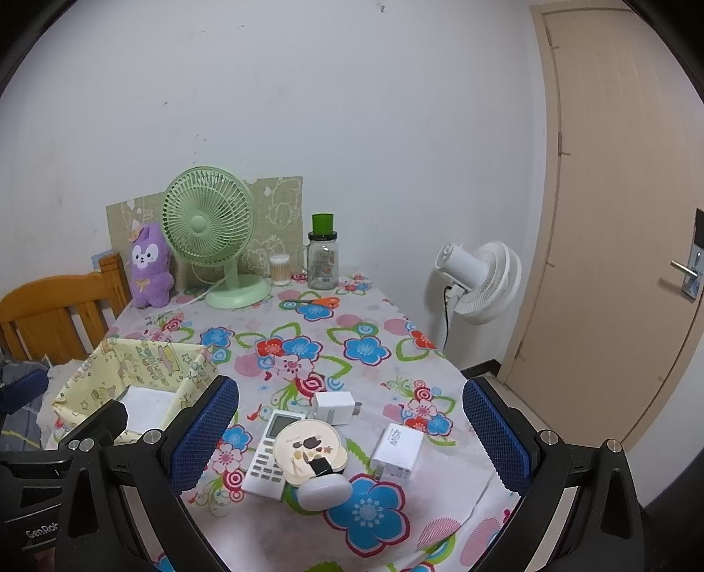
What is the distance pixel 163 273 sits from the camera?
57.0 centimetres

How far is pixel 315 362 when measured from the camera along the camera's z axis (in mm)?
426

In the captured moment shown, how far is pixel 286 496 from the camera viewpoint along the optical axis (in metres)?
0.222

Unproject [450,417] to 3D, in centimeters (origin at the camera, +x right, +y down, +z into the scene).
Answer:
(13.4, 15.6, 32.2)

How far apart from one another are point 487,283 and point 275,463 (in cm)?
73.8

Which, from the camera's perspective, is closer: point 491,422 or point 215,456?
point 491,422

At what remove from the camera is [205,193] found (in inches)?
17.15

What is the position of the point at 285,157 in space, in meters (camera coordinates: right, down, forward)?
(-0.172, -0.381, 0.633)

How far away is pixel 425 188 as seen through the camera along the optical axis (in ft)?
2.608

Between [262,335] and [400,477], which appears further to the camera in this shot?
[262,335]

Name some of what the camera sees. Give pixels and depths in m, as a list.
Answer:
- round cream compact (307, 451): 0.243 m
- white oval case (324, 491): 0.203 m
- yellow cartoon-print box (145, 357): 0.298 m
- white remote (268, 458): 0.245 m
- white floor fan (479, 281): 0.766 m
- small white plug (334, 406): 0.296 m

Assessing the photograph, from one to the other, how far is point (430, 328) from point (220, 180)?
3.007 feet

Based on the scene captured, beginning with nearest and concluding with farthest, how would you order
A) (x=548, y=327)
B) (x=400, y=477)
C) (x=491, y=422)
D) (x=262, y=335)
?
1. (x=491, y=422)
2. (x=400, y=477)
3. (x=262, y=335)
4. (x=548, y=327)

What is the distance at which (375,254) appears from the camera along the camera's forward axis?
84.2 centimetres

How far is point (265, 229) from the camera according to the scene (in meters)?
0.702

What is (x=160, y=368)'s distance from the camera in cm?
30.4

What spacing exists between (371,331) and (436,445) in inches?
10.52

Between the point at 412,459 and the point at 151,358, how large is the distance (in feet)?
1.174
